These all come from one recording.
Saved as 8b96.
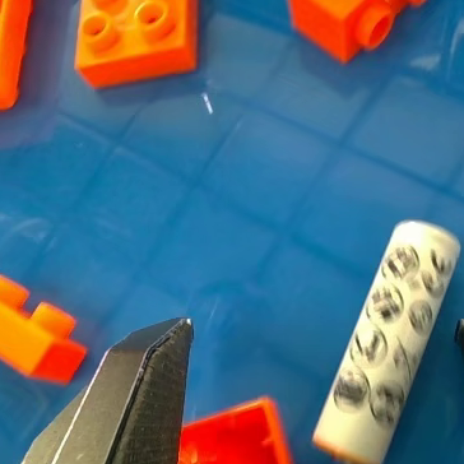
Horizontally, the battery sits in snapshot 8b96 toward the right.
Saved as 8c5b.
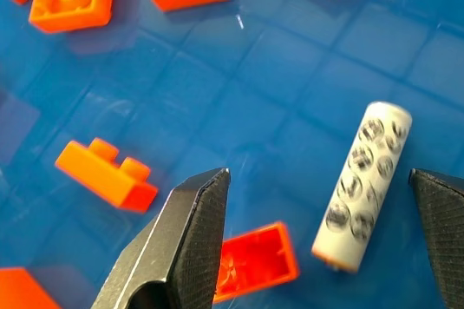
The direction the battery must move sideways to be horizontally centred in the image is left.
